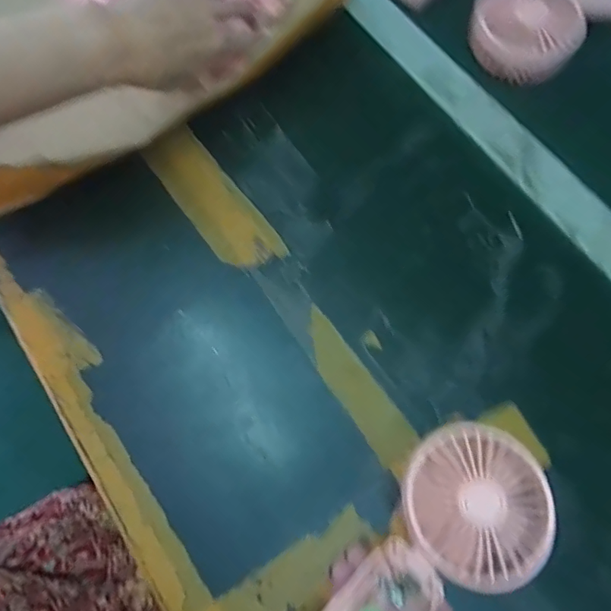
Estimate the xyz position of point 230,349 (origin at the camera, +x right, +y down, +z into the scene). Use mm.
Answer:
(-58, 33, 394)

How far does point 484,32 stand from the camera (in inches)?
17.82

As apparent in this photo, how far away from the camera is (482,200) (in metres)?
0.425

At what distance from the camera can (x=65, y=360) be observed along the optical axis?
0.375 metres

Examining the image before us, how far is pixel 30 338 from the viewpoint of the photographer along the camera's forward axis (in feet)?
1.268

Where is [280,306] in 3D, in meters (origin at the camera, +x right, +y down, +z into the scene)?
(-0.020, 0.000, 0.398)

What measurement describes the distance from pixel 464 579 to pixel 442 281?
0.203 m

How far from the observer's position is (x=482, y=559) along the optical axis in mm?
303

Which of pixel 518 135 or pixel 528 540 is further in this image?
pixel 518 135

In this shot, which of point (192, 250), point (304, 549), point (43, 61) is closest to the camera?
point (43, 61)

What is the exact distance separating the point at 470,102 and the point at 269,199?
0.200 metres

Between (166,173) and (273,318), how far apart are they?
0.480ft

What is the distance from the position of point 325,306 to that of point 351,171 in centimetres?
12.3

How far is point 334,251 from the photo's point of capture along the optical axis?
16.17 inches

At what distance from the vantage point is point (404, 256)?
1.344ft

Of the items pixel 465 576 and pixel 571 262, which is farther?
pixel 571 262

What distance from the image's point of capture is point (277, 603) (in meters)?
0.335

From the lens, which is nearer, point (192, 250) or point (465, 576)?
point (465, 576)

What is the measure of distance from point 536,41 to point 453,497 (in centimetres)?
38.3

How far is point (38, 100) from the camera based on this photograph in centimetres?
30.9

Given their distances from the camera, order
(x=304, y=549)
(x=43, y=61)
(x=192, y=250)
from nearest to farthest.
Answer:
1. (x=43, y=61)
2. (x=304, y=549)
3. (x=192, y=250)

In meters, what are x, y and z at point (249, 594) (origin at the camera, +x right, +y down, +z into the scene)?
(-0.036, 0.184, 0.334)

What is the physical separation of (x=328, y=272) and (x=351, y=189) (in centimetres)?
7.9
